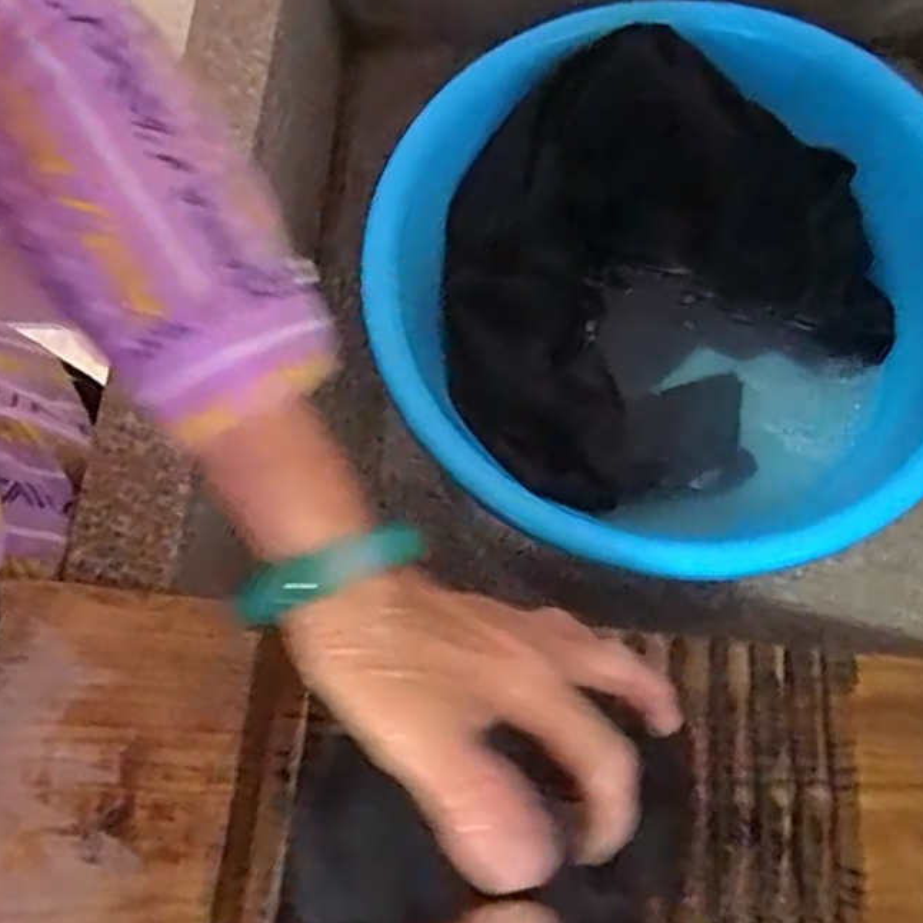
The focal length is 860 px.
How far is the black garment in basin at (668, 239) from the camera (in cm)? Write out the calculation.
Edge pixels: (646, 24), (646, 506)
Actual size ~ 30.1 cm
Apparent size = 506 - 24 = 482 px
Distance = focal length * actual size / apparent size = 860 * 30.1 / 482 = 53.7 cm
